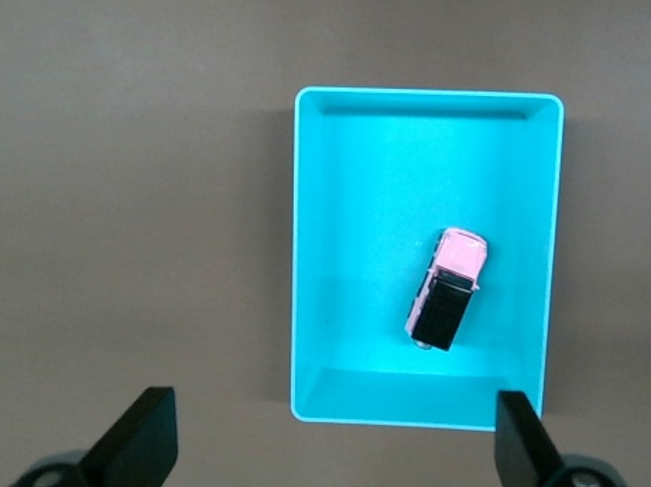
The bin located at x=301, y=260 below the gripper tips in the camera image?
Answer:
no
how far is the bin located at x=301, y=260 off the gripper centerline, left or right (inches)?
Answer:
left by 2.3
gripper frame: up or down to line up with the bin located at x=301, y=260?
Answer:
down
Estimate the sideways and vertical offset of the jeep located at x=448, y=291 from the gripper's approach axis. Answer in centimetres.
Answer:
right by 8.7, down by 7.6
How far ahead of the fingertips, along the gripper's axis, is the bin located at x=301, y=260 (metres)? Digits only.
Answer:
0.366
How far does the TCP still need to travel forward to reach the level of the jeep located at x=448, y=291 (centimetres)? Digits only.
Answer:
39.2
